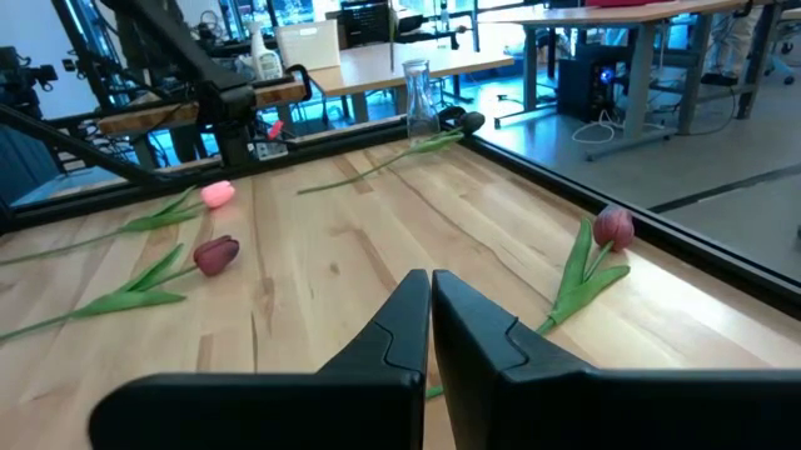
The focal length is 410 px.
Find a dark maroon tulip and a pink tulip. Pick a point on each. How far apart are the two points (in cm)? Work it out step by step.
Dark maroon tulip: at (215, 254), depth ≈ 42.2 cm
Pink tulip: at (218, 193), depth ≈ 58.9 cm
Gap across the image ≈ 10.3 cm
Depth gap = 58.9 - 42.2 = 16.7 cm
Distance = √(gap across the image² + depth gap²) = √(10.3² + 16.7²) = 19.6 cm
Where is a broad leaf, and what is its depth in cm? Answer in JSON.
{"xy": [152, 274], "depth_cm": 42.8}
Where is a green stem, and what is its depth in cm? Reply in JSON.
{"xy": [118, 231], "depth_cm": 56.6}
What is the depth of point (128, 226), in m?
0.56
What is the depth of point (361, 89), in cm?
171.7
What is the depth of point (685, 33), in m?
2.77
